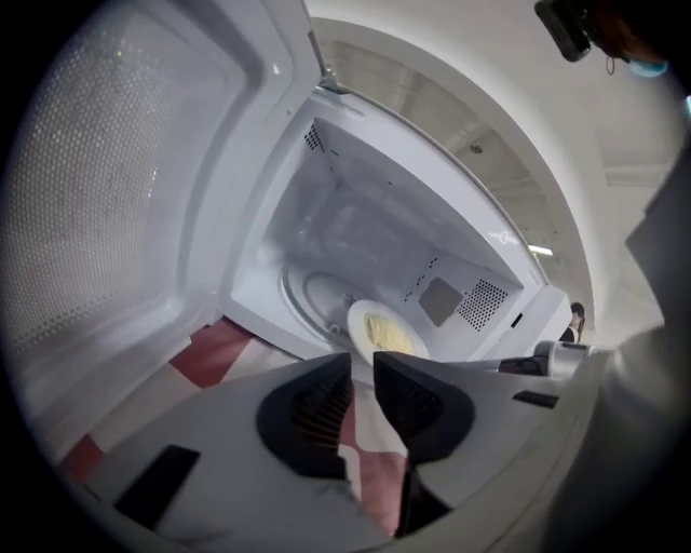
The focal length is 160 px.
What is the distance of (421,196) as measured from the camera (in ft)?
0.425

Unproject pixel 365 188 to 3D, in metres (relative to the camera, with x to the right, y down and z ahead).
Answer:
(0.024, -0.167, 0.301)

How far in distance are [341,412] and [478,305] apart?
0.734 feet

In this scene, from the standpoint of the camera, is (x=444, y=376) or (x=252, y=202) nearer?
(x=444, y=376)

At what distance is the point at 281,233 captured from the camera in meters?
0.248

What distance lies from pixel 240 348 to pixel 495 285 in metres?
0.323

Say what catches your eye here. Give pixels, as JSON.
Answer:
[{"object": "plate", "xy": [358, 320]}]

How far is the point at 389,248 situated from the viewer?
0.378 metres

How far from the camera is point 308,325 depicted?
16.6cm

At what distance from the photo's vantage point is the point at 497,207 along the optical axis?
112mm

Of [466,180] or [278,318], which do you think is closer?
[466,180]

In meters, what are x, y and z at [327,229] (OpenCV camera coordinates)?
(-0.058, -0.098, 0.358)

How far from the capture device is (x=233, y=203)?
0.290ft

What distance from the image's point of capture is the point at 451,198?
11.2cm

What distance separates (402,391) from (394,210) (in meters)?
0.323

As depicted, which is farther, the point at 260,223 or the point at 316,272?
the point at 316,272

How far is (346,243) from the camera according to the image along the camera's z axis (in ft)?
1.213

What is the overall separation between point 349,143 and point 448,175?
3.27 inches
